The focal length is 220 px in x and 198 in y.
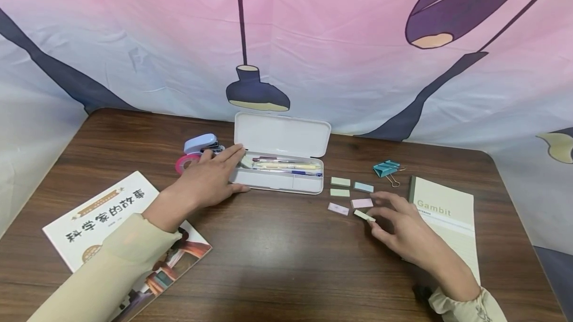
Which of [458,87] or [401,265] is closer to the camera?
[458,87]

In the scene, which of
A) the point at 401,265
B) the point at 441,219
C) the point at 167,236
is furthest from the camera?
the point at 441,219

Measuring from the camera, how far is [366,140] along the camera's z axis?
22.30 inches

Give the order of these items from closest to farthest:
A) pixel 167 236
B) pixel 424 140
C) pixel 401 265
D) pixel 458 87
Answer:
pixel 167 236, pixel 458 87, pixel 401 265, pixel 424 140

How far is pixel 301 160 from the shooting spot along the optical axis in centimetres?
50.0

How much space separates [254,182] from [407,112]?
33.8 cm

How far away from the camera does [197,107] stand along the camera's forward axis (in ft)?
1.585

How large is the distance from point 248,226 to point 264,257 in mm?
69

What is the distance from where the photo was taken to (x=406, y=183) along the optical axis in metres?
0.502

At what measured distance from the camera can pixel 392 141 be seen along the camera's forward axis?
570 millimetres

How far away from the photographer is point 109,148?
487 mm

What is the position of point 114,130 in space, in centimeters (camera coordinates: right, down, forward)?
(-38.4, -7.5, 50.7)

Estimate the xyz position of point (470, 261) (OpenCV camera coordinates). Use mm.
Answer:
(357, 216, 420)

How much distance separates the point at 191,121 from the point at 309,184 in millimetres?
327

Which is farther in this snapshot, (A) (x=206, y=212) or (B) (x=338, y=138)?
(B) (x=338, y=138)

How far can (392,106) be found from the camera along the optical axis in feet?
1.335

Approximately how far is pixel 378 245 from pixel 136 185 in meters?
0.485

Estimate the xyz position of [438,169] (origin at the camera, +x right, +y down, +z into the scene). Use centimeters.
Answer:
(36.6, 2.3, 52.6)

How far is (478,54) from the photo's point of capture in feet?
0.940

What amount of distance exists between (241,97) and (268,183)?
19.4 cm

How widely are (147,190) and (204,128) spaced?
0.192m

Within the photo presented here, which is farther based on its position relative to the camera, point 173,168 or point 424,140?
point 424,140

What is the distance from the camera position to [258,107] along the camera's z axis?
1.388 feet
